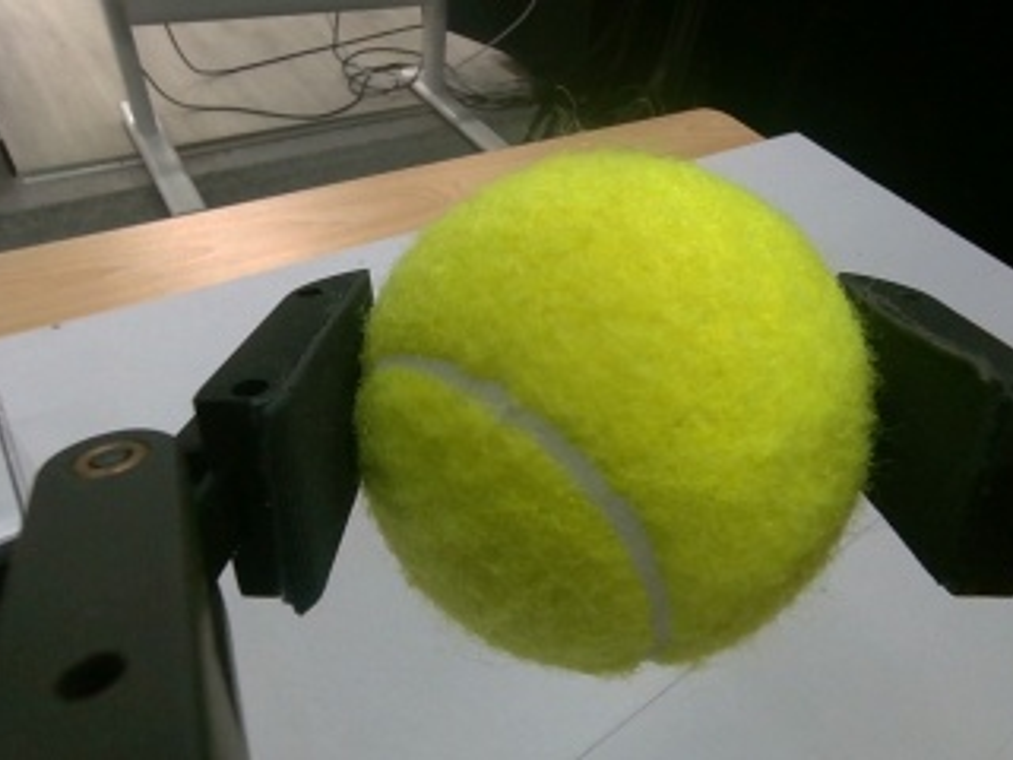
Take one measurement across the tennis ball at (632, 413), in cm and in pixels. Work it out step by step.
Physical size: about 6.7 cm
Edge pixels: (359, 413), (872, 413)
Size in pixels = 872 - 359 = 513 px
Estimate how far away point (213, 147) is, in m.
1.68
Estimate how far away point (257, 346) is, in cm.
8.6
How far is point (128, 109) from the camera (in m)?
1.66
